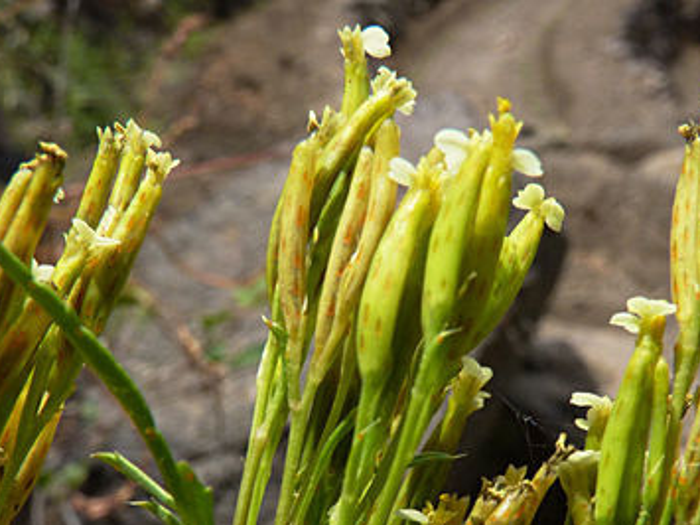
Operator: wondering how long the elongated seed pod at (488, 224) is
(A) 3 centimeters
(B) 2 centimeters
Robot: (B)
